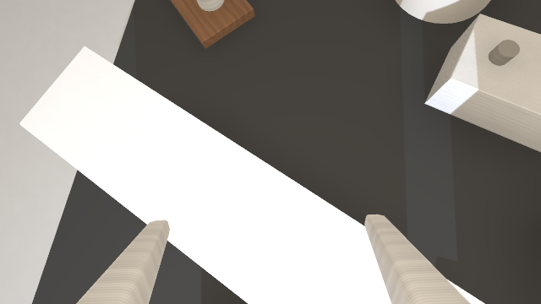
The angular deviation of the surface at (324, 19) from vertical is 90 degrees.
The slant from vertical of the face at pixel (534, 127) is 0 degrees.
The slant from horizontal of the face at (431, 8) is 90 degrees.
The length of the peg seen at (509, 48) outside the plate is 1.0 centimeters.
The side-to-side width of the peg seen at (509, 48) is 1.2 centimeters.
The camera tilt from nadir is 15 degrees.
